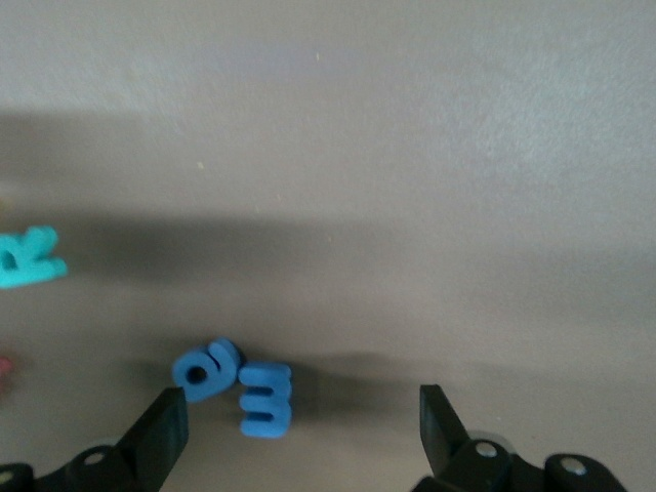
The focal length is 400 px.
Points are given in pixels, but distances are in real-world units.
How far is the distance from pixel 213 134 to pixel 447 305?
0.13 meters

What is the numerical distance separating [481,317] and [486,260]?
2.7cm

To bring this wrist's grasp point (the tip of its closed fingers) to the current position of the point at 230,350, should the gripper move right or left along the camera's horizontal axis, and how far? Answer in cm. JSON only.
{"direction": "left", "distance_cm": 3.8}

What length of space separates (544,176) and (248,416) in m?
0.18

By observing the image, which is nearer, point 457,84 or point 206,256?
point 457,84

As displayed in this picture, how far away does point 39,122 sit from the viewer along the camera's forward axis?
188mm

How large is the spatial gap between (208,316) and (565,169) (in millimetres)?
177

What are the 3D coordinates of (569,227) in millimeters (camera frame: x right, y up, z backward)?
(105, 9, -173)

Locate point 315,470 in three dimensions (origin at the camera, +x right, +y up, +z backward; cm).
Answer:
(-0.8, -11.6, -20.5)

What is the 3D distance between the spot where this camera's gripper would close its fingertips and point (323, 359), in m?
0.03

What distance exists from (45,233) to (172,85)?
3.75 inches

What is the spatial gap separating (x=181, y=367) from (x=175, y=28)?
157 millimetres

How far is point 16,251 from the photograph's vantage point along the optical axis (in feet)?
0.63

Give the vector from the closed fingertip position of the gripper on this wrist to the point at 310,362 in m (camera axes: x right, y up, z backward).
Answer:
(0.001, 0.003, -0.031)

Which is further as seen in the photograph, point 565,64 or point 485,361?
point 485,361

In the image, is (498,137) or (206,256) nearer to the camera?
(498,137)

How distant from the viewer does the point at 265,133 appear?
179 mm

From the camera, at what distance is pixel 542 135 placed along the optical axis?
0.17 metres

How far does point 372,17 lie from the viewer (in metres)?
0.17

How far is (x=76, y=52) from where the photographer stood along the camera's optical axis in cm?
18.1

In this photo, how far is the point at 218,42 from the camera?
0.17 m

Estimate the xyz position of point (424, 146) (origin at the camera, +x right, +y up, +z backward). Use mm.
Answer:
(41, 44, -173)

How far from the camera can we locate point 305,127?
17.7 cm

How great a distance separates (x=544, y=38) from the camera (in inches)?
6.38

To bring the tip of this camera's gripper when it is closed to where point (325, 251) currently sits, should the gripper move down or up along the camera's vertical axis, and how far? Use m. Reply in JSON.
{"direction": "up", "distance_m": 0.058}
